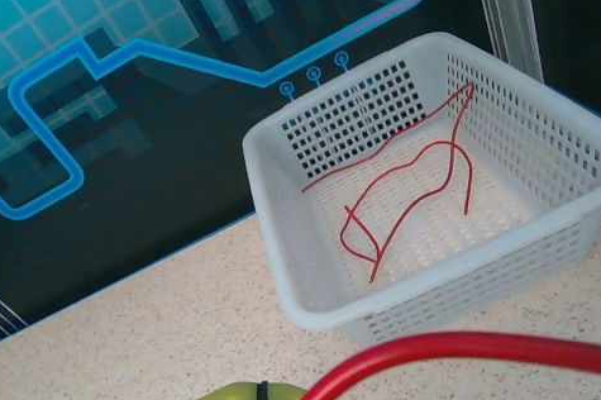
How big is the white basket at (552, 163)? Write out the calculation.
Real size ≈ 26.4 cm
Edge pixels: (267, 252), (588, 111)
Apparent size = √((588 - 267)² + (252 - 111)²) = 351 px
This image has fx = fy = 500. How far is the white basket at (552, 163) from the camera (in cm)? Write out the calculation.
Depth = focal length · real size / apparent size = 500 · 26.4 / 351 = 37.6 cm
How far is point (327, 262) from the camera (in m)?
0.507
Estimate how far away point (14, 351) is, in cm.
70.9
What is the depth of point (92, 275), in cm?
73.1
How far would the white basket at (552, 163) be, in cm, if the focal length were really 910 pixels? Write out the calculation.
Depth = focal length · real size / apparent size = 910 · 26.4 / 351 = 68.4 cm
